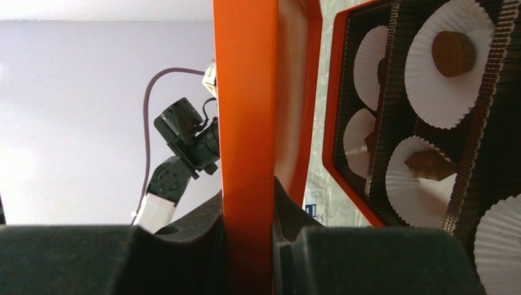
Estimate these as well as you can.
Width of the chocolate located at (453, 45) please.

1.3 in

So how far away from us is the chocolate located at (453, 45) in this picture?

7.7 in

